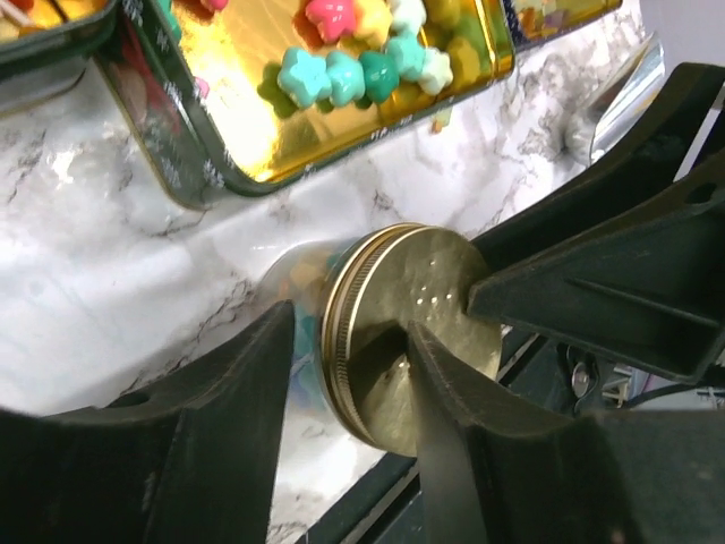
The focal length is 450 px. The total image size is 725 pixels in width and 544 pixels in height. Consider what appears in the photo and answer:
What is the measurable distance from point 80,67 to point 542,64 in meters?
0.328

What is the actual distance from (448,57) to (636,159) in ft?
0.367

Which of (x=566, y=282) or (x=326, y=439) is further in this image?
(x=326, y=439)

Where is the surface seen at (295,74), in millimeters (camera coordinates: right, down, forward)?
(-28, -81, 176)

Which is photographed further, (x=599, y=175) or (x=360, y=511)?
(x=360, y=511)

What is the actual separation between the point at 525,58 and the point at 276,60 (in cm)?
22.5

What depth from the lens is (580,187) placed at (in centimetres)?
18.7

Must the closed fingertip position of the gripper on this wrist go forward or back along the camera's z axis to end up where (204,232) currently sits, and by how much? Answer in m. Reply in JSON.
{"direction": "forward", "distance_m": 0.022}

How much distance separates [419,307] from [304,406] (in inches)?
3.20

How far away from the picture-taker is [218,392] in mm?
86

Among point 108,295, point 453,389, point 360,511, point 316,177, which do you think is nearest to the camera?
point 453,389

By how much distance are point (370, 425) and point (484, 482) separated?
0.091 m

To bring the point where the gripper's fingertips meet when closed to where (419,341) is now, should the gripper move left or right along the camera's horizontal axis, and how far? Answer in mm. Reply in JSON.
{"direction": "right", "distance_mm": 21}

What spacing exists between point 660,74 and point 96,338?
1.439 feet

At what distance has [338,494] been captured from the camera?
21.4 cm

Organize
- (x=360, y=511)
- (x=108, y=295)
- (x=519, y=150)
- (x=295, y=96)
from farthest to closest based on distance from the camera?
(x=519, y=150) > (x=360, y=511) > (x=295, y=96) > (x=108, y=295)

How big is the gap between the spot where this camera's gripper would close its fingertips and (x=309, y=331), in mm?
13

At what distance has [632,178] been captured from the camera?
184mm

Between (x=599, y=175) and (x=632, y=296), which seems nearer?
(x=632, y=296)

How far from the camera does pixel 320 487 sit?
20.8 centimetres

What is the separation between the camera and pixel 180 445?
0.205 feet

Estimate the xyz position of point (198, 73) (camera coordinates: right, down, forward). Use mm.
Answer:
(-64, -78, 168)

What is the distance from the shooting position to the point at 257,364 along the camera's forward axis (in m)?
0.106

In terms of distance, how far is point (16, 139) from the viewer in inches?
5.25

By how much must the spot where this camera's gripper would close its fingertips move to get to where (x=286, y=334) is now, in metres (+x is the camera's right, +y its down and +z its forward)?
(-0.019, -0.001, -0.009)

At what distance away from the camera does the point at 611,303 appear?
0.158m

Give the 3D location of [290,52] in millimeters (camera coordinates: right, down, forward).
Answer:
(-30, -91, 178)
